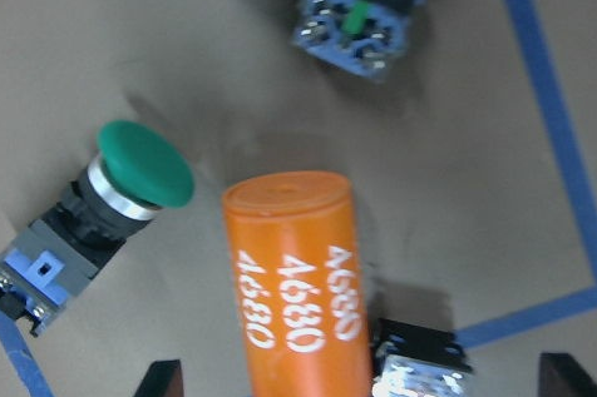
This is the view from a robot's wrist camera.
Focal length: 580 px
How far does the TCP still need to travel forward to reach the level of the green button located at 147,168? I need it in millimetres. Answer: 39 millimetres
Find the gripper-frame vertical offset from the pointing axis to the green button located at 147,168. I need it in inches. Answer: 2.0 inches up
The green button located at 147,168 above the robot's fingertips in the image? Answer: yes
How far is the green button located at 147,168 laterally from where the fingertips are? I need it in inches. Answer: 2.6 inches left
